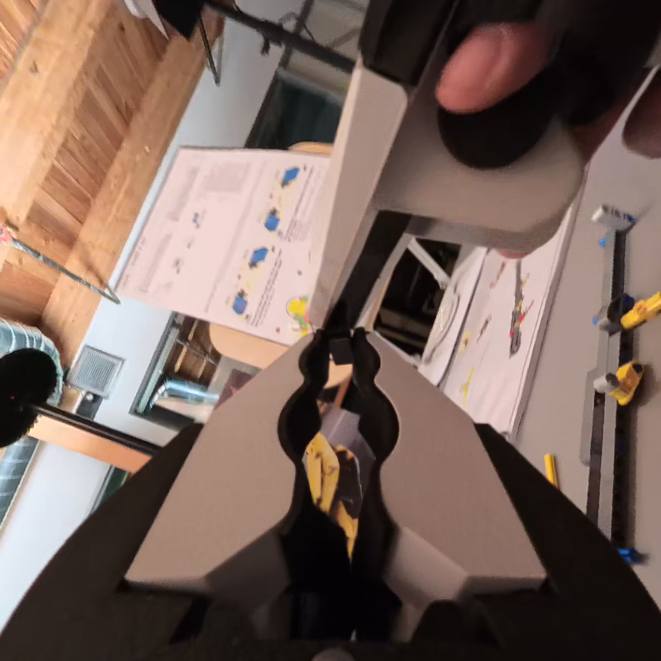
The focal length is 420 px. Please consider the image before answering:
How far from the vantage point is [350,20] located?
15.847 feet

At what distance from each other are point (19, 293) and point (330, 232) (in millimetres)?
4341

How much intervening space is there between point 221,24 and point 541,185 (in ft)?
18.14

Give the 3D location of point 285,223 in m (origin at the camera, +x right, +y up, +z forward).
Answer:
(-0.064, 0.149, 0.638)

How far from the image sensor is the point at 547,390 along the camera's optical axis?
0.896 feet

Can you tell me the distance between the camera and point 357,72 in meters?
0.10

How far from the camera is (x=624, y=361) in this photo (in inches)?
8.16

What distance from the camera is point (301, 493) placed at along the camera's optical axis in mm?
75

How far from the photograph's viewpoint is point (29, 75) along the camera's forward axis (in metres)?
3.01

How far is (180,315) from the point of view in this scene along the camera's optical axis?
165.06 inches

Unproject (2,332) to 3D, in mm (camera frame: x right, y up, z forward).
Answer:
(-1886, -38, 2479)

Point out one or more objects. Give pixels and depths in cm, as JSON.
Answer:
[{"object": "metal strip", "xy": [608, 427], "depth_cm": 19.1}]

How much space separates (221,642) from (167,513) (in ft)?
0.09

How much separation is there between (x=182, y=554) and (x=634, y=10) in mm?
123

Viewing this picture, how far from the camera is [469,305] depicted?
1.824 ft
